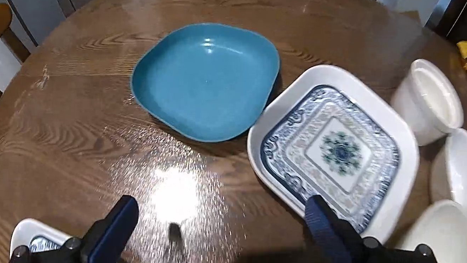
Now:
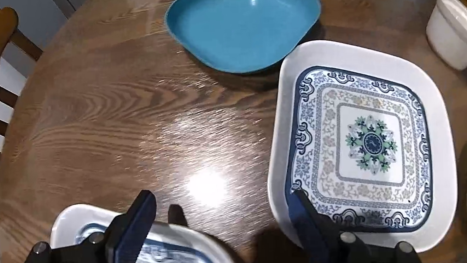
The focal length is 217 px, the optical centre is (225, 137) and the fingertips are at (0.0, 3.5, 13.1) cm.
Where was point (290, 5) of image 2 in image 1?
[257, 62]
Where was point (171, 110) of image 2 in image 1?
[109, 159]
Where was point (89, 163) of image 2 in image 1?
[45, 184]
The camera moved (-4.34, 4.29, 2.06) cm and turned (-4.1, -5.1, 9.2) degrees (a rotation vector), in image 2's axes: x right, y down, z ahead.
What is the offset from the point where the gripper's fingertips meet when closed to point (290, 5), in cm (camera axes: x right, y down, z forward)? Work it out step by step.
In image 1: (257, 62)
Lens distortion: too large to triangulate
Estimated depth ≈ 18.3 cm
Right of the camera ≈ 6.6 cm
Down from the camera ≈ -13.4 cm
Offset = (right, down, depth) − fingertips = (6.6, -13.4, 18.3) − (0.0, 3.5, 13.1) = (6.6, -16.9, 5.2) cm
Would the fingertips close on that exact spot? no
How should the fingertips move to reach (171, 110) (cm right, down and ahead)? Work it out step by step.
In image 1: (109, 159)
Lens distortion: too large to triangulate
Estimated depth ≈ 16.6 cm
Right of the camera ≈ -4.2 cm
Down from the camera ≈ -2.2 cm
Offset = (right, down, depth) − fingertips = (-4.2, -2.2, 16.6) − (0.0, 3.5, 13.1) = (-4.2, -5.7, 3.5) cm
Would the fingertips close on that exact spot? no
